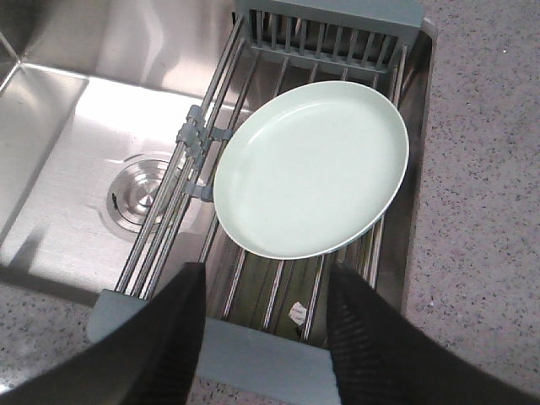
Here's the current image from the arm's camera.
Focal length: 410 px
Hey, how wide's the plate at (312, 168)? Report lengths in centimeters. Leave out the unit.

17.8

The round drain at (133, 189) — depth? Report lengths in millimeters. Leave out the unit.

547

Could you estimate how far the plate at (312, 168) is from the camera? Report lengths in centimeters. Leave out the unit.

37.6

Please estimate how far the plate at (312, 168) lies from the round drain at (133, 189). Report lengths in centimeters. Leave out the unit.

27.8

